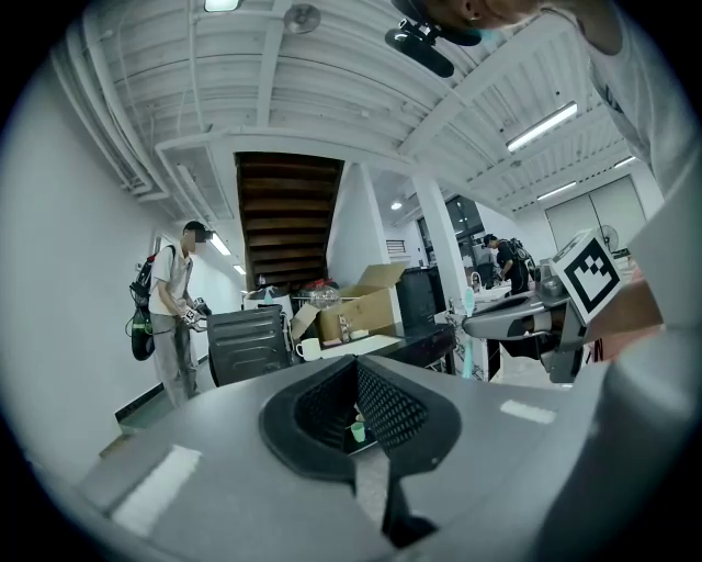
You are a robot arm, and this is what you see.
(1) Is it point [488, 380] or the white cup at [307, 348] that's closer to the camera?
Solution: the white cup at [307, 348]
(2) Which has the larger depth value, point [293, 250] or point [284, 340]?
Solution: point [293, 250]
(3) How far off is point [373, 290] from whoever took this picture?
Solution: roughly 1.39 m
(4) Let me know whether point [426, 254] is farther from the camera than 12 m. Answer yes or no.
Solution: no
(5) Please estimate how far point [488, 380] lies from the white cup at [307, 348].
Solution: roughly 1.46 m
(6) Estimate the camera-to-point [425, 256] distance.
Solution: roughly 6.31 m
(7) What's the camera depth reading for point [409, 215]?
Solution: roughly 5.97 m
